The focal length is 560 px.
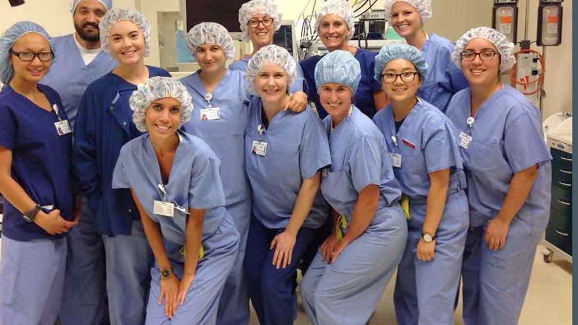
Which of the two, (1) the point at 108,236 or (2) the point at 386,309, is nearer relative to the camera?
(1) the point at 108,236

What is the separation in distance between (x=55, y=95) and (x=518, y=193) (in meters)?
1.82

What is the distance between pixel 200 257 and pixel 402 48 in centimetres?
111

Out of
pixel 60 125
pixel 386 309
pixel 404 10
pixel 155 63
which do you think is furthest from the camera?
pixel 155 63

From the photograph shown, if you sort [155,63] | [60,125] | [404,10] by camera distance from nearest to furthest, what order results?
[60,125] → [404,10] → [155,63]

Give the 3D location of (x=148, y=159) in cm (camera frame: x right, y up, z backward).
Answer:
(-51, 1, -202)

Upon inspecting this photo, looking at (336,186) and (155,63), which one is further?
(155,63)

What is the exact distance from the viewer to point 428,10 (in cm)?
262

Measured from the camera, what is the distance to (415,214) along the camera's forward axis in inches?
88.8

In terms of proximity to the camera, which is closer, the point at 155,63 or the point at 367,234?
the point at 367,234

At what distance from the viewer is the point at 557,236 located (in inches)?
134

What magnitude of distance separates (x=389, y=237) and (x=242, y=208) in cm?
61

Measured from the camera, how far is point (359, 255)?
2.16 metres

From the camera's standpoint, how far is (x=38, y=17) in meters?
5.97

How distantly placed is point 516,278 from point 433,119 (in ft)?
2.33

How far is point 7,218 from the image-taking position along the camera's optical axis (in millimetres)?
2039

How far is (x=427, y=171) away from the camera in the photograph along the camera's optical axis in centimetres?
216

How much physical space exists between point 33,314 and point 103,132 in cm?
74

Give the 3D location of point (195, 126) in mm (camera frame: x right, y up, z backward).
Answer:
(-381, 145, -2251)

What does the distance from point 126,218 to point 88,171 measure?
237 millimetres

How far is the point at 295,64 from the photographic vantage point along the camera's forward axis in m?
2.30

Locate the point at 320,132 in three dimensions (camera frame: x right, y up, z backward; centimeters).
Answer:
(12, 12, -218)

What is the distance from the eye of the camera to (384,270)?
87.3 inches
